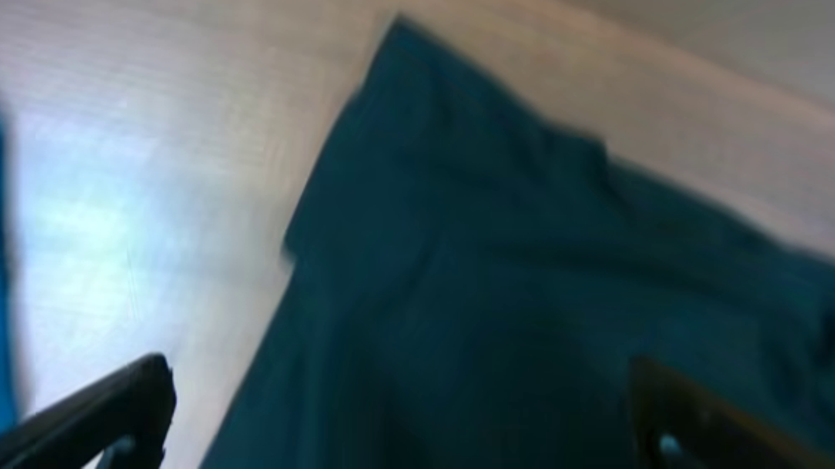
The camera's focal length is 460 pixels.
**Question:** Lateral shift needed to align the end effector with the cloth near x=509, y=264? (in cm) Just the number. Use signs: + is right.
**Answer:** +6.6

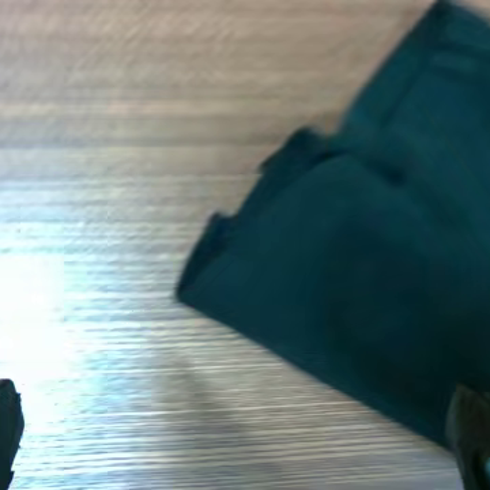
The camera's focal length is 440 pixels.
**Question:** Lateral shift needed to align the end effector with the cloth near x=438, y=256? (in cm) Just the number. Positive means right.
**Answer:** +8.5

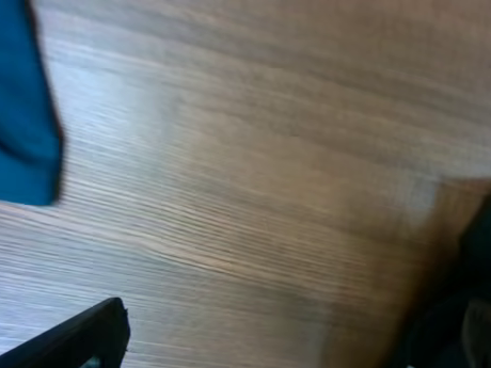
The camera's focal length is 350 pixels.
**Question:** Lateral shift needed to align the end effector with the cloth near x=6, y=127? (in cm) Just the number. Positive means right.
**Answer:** -16.0

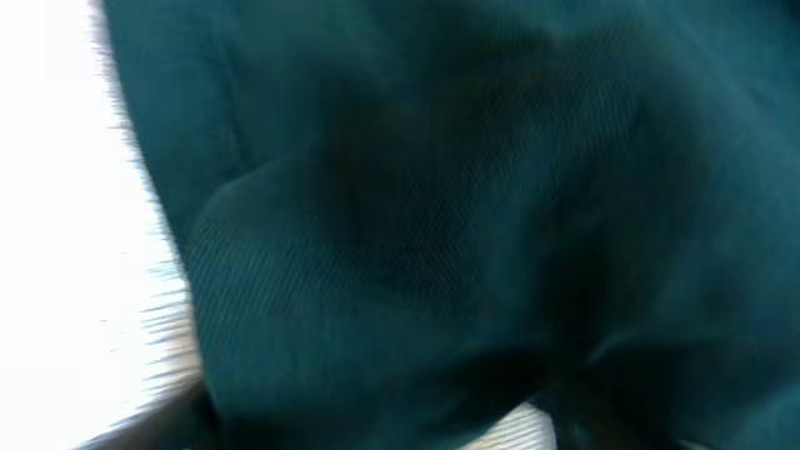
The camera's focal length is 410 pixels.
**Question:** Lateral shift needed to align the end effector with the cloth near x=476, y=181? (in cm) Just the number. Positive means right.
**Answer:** +1.7

